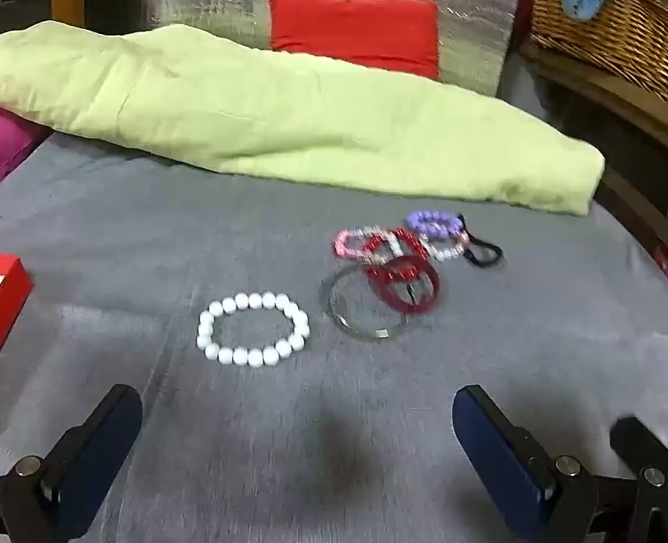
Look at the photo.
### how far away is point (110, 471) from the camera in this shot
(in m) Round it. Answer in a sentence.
In camera coordinates, point (110, 471) has a depth of 0.07 m.

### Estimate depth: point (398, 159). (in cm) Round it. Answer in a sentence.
From the viewpoint of this photo, point (398, 159) is 39 cm away.

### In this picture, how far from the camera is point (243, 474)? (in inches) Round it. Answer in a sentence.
Measured from the camera, point (243, 474) is 6 in away.

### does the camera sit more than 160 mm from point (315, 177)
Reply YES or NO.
YES

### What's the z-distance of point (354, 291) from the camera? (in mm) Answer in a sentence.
Point (354, 291) sits 265 mm from the camera.

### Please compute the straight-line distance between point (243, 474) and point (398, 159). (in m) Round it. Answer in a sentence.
Point (243, 474) and point (398, 159) sit about 0.35 m from each other.

